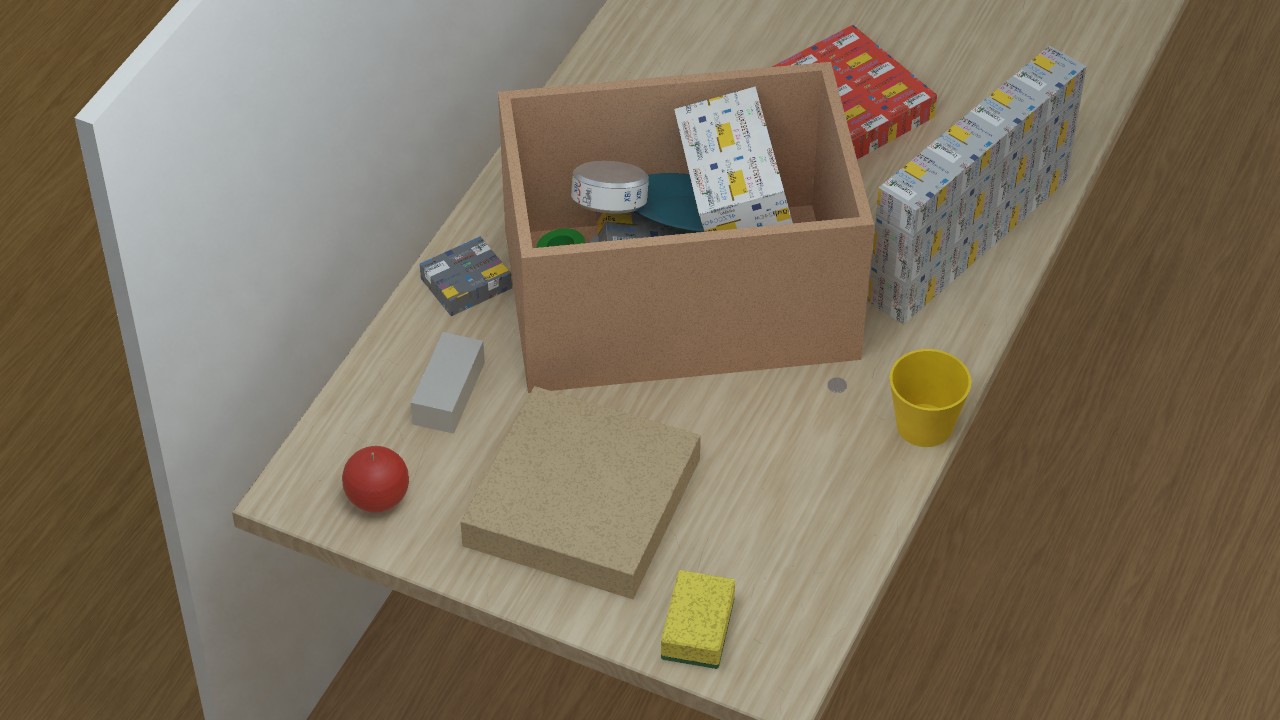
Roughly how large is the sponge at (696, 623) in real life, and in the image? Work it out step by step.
Real size ~ 9.8 cm
Edges: (687, 663), (707, 575)
Apparent size = sqrt((707 - 687)**2 + (663 - 575)**2) = 90 px
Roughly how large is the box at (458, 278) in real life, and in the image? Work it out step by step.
Real size ~ 8.8 cm
Edges: (431, 291), (499, 260)
Apparent size = sqrt((499 - 431)**2 + (291 - 260)**2) = 75 px
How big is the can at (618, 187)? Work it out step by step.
Real size ~ 8.3 cm
Edges: (572, 187), (647, 187)
Apparent size = 647 - 572 = 75 px
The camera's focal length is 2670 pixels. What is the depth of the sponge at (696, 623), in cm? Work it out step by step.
Distance from the camera = focal length * real size / apparent size = 2670 * 9.8 / 90 = 290.7 cm
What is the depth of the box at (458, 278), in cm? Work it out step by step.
Distance from the camera = focal length * real size / apparent size = 2670 * 8.8 / 75 = 313.3 cm
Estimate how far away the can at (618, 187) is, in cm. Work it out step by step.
Distance from the camera = focal length * real size / apparent size = 2670 * 8.3 / 75 = 295.5 cm
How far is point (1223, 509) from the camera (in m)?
3.74
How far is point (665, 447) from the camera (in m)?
2.89
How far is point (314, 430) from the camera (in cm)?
296.6
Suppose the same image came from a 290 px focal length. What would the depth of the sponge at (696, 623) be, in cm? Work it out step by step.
Distance from the camera = focal length * real size / apparent size = 290 * 9.8 / 90 = 31.6 cm
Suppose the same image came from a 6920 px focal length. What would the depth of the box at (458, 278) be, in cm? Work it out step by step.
Distance from the camera = focal length * real size / apparent size = 6920 * 8.8 / 75 = 811.9 cm
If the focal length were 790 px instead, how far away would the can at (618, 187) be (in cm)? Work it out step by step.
Distance from the camera = focal length * real size / apparent size = 790 * 8.3 / 75 = 87.4 cm
